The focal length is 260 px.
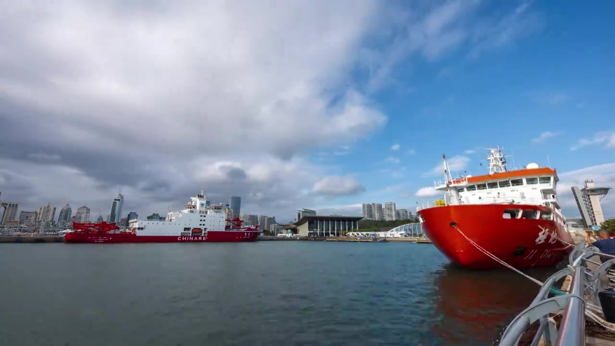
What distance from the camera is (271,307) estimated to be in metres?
11.0

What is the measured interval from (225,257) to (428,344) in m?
28.9

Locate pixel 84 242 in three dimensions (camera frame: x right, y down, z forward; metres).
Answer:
(-52.49, 16.33, 61.69)

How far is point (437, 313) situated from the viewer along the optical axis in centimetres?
1025

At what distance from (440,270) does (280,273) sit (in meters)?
12.5

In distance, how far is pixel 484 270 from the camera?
17.4m

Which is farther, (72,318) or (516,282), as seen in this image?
(516,282)

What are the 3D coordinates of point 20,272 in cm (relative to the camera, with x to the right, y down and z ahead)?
(-2238, 779, 2048)

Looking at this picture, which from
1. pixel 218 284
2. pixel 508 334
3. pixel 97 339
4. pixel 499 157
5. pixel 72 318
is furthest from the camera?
pixel 499 157

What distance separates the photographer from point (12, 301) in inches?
490

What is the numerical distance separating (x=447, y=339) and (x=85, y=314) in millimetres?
13345

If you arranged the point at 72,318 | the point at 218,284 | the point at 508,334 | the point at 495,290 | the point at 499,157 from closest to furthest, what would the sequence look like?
the point at 508,334 → the point at 72,318 → the point at 495,290 → the point at 218,284 → the point at 499,157

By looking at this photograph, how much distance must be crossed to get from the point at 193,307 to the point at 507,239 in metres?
17.2

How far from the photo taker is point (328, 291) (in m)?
13.7

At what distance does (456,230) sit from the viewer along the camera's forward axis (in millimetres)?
15617

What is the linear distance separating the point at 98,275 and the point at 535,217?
1186 inches

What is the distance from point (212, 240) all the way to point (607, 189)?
333 ft

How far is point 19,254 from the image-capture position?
119ft

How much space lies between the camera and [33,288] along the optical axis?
48.9ft

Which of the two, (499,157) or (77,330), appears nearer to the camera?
(77,330)

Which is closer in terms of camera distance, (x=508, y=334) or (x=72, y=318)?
(x=508, y=334)

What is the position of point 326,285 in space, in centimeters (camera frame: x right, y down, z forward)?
(111, 657, 1530)

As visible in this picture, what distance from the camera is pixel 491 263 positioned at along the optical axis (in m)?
16.5
